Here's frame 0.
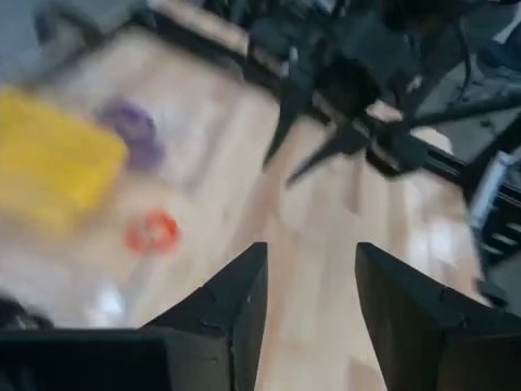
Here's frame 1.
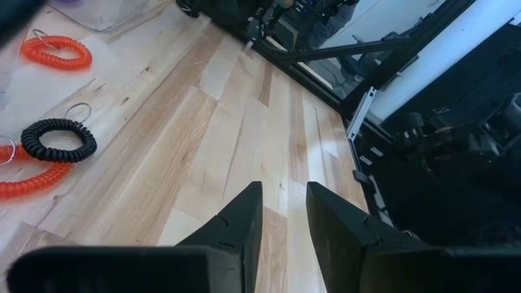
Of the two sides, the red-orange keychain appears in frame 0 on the left.
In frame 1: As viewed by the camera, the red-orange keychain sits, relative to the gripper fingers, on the left.
